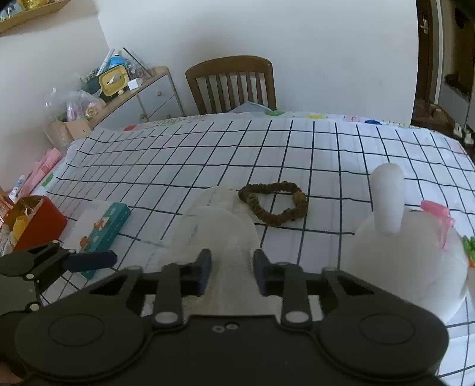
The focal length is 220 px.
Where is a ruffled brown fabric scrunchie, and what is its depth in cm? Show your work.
Pixel: (248, 194)
Edge pixels: (249, 206), (307, 201)
Apparent size = √((307 − 249)² + (206 − 201)²) = 58 px
Physical size ≈ 6.2 cm
Depth = focal length × physical size ÷ apparent size = 220 × 6.2 ÷ 58 = 23.5 cm
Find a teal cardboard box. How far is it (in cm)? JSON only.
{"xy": [94, 232], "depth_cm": 24.5}
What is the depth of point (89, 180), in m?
0.391
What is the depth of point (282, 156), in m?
0.300
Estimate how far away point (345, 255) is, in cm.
18.3
